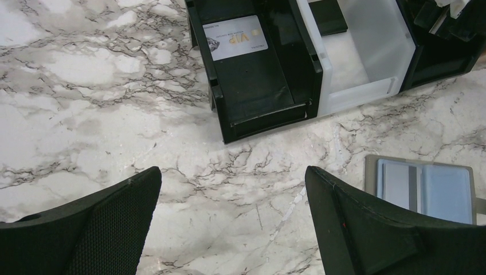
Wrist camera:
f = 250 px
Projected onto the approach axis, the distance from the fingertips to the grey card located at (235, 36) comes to 24.4 cm.
